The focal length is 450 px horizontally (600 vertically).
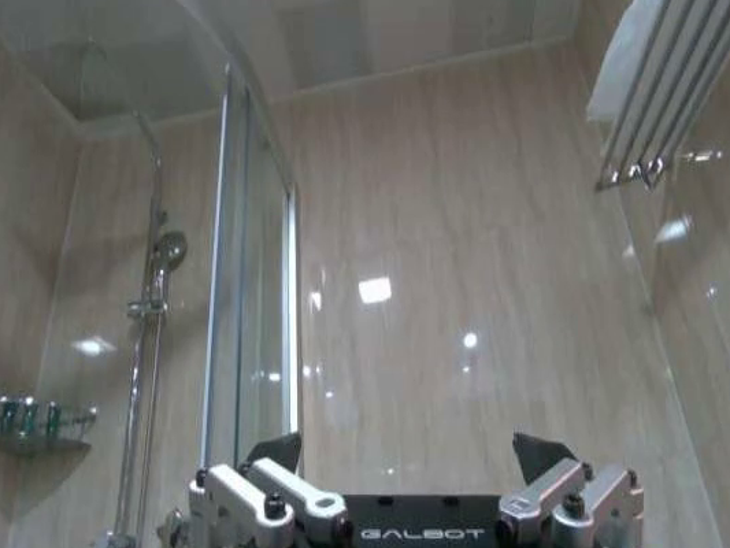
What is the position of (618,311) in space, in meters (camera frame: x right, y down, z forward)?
(0.762, 0.084, 1.293)

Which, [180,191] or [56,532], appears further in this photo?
[180,191]

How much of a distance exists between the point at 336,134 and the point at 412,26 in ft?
1.287

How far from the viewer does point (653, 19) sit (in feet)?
2.607

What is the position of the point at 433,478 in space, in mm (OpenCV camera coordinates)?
(190, 425, 1203)

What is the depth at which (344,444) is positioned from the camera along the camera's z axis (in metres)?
1.271

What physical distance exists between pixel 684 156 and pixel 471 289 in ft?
2.001

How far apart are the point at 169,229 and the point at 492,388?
1179mm

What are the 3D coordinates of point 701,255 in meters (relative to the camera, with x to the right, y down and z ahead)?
(0.821, -0.034, 1.039)

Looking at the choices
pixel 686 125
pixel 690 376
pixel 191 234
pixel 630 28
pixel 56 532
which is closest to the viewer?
pixel 630 28

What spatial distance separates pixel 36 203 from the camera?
1560mm

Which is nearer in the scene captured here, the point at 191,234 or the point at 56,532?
the point at 56,532

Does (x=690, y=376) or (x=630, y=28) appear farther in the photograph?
(x=690, y=376)

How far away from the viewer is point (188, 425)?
1.355 m

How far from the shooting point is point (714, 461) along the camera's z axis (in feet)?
3.456

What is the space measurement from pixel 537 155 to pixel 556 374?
592mm

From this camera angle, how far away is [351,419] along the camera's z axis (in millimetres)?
1293

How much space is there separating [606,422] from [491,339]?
0.357 metres

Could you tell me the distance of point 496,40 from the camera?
1.652 metres

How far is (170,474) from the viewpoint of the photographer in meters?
1.307

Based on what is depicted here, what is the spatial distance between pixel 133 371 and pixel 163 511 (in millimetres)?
353

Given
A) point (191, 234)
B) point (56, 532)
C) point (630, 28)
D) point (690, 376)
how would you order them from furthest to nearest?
point (191, 234), point (56, 532), point (690, 376), point (630, 28)

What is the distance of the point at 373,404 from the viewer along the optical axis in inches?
51.16
